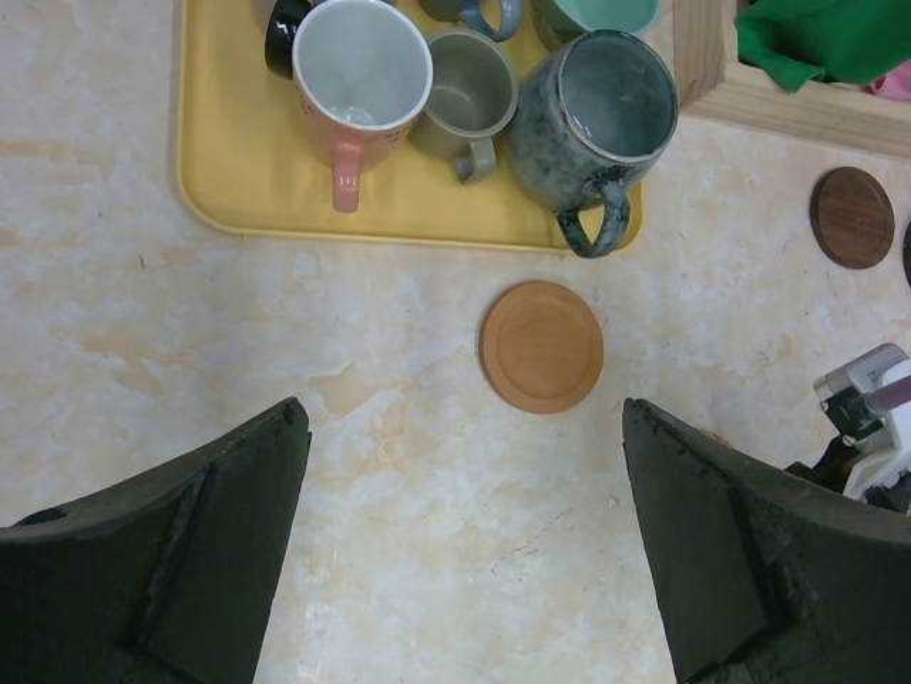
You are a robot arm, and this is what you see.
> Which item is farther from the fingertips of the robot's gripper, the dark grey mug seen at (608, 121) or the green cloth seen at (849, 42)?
green cloth
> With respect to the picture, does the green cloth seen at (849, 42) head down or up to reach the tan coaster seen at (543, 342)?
down
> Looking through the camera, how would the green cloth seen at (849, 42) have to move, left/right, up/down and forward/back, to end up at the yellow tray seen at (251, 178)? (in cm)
39.4 to the left, 10.9 down and 4.6 back
